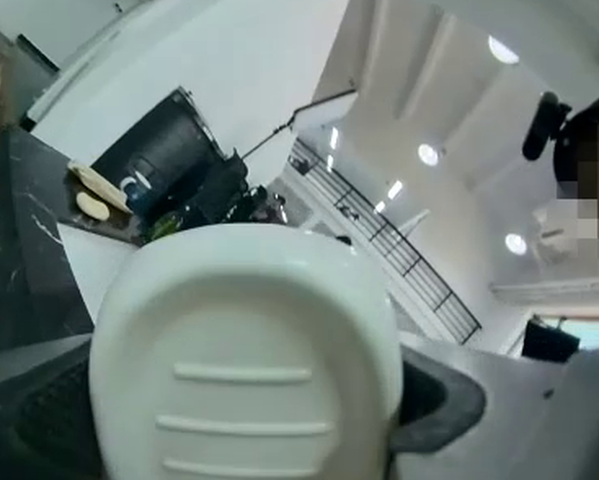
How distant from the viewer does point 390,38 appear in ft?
15.671

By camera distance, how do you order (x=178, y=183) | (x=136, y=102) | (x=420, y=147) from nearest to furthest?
(x=136, y=102) → (x=178, y=183) → (x=420, y=147)

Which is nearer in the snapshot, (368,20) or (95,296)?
(95,296)

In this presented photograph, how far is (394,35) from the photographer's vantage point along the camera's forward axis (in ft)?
15.239

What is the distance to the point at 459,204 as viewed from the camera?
6653mm

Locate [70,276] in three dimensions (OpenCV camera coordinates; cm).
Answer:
(-39.0, 7.7, 31.0)

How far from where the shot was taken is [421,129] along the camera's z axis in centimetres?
645.5

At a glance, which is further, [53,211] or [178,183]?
[178,183]

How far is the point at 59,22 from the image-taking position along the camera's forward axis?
1.727m

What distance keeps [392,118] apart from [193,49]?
7353 millimetres

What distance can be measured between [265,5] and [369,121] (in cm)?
689.3

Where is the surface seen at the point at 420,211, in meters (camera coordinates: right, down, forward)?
(3.426, -0.746, 6.872)

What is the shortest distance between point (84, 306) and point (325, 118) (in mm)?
1631

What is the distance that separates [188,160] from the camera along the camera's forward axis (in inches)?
63.23

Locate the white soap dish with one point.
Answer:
[248, 397]

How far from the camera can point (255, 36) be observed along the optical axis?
1.085m

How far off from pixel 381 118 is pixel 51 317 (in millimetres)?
8180

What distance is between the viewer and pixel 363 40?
208.59 inches
